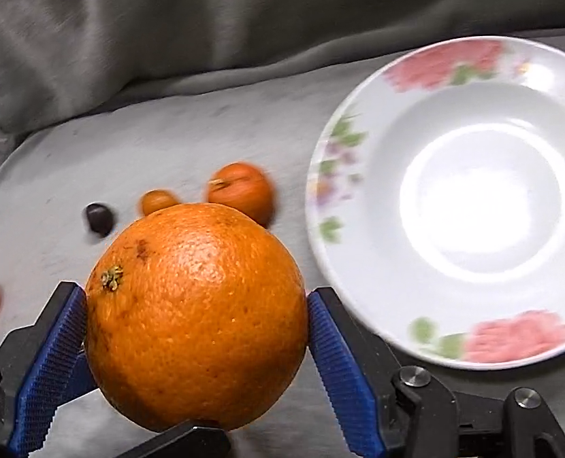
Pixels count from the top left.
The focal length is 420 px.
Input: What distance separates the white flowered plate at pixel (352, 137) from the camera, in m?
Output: I'd estimate 0.224 m.
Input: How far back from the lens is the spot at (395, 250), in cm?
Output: It's roughly 20.0 cm from the lens.
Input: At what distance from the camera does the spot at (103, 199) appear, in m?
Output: About 0.327 m from the camera.
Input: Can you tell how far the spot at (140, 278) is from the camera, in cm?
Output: Close to 10.3 cm.
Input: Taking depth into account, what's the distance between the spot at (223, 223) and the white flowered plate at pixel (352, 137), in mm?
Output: The distance is about 131 mm.
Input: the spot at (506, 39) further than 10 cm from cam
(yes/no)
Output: yes
